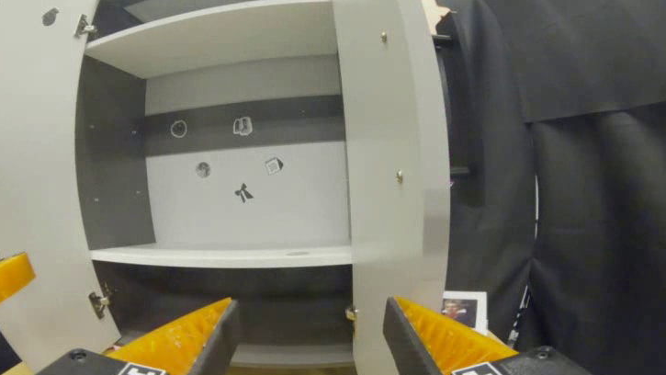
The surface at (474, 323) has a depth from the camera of 573 millimeters.
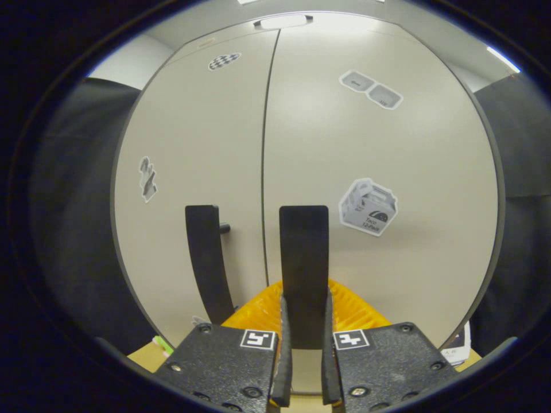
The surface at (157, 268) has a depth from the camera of 186 millimeters.
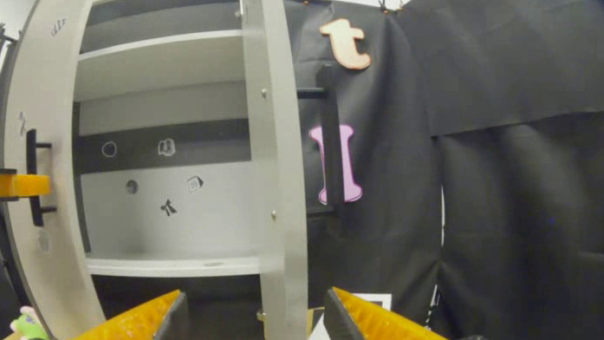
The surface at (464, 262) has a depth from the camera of 965 millimeters.
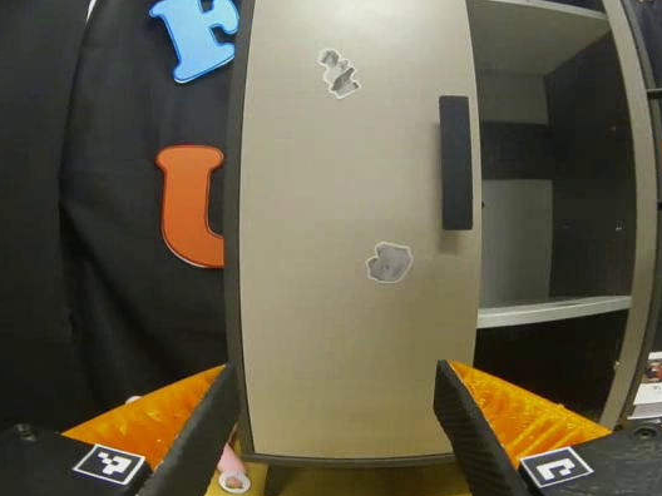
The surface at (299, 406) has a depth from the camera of 403 millimeters.
